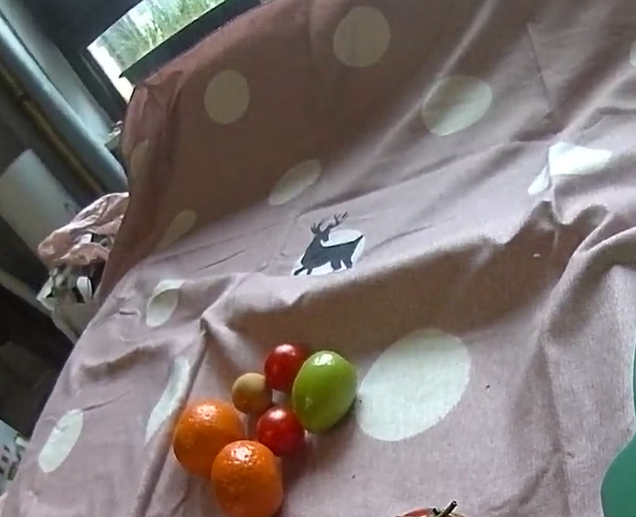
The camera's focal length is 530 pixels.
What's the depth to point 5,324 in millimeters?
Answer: 1305 mm
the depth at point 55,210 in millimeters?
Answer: 1179 mm
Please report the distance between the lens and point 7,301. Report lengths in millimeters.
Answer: 1306 mm
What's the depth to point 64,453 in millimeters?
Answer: 451 mm
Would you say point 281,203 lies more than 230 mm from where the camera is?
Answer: yes
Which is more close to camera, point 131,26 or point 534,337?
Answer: point 534,337
